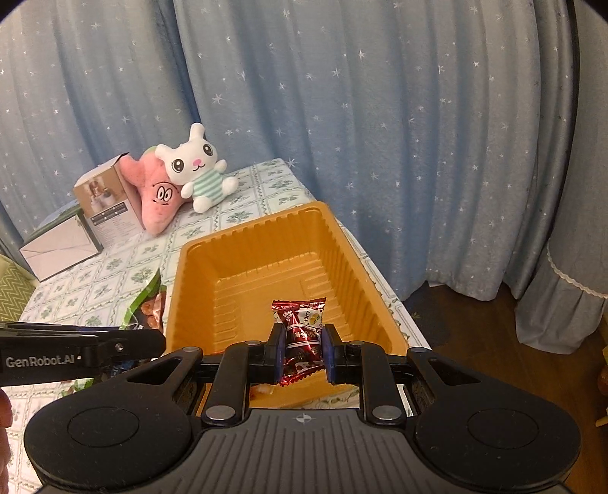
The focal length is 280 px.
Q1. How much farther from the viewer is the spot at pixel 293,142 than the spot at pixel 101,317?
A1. 15.2 inches

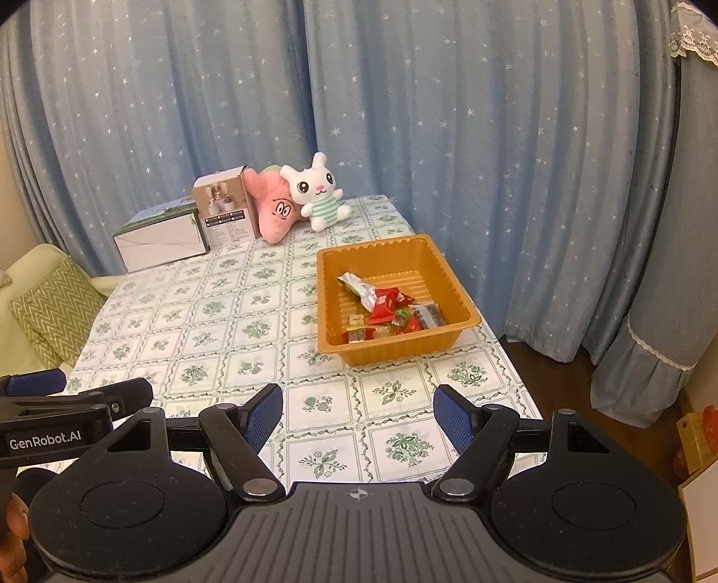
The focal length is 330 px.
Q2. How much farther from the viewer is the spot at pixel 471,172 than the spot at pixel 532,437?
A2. 33.9 inches

